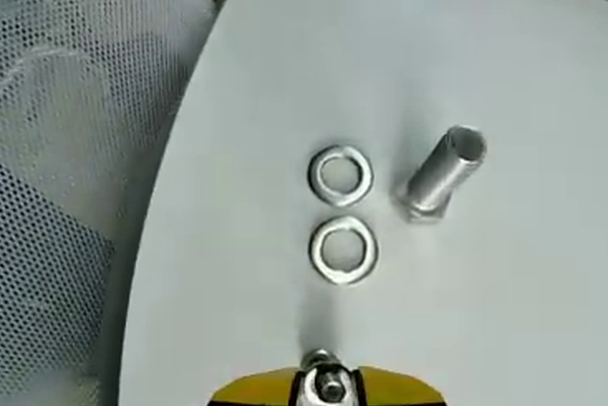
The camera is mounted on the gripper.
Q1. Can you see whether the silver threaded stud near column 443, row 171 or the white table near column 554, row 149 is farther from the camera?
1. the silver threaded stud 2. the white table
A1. 2

